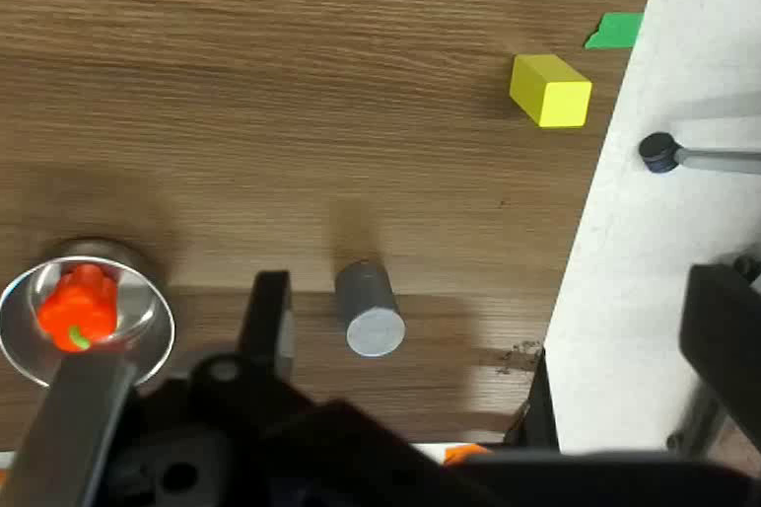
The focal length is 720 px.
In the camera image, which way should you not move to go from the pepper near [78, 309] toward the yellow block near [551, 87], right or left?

left

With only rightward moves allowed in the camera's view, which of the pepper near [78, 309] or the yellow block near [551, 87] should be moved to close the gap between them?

the pepper

